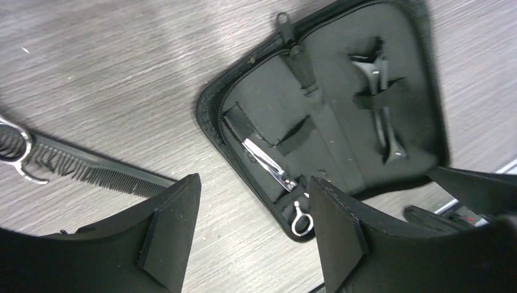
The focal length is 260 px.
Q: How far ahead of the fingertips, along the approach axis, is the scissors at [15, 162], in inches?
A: ~0.7 in.
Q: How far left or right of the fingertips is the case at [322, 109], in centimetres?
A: 6.3 cm right.
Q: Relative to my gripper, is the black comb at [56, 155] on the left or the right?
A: Left.
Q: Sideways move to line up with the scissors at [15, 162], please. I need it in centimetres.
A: 15.0 cm left.
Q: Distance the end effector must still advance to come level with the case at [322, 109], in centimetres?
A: ~10.1 cm.
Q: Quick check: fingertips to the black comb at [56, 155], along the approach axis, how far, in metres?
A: ~0.028 m.
